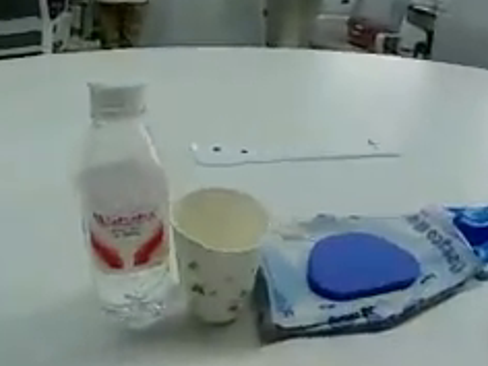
Would lifting the blue disc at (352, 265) straight up in the picture leave it on the left side of the image?
(A) yes
(B) no
(B) no
If the blue disc and the paper cup traded places in a tray, with the blue disc moving to where the paper cup is, which way in the image would the blue disc move, right or left?
(A) left
(B) right
(A) left
